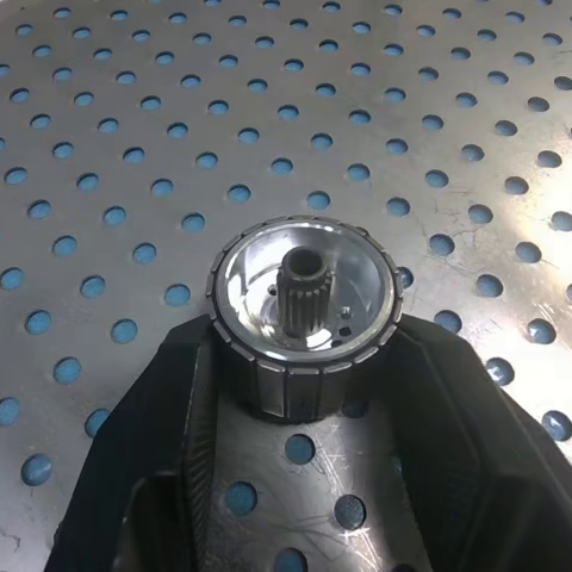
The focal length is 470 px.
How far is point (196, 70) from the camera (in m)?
0.15
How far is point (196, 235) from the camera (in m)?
0.12
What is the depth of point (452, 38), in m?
0.15
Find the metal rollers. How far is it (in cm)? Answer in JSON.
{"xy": [302, 314], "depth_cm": 9.1}
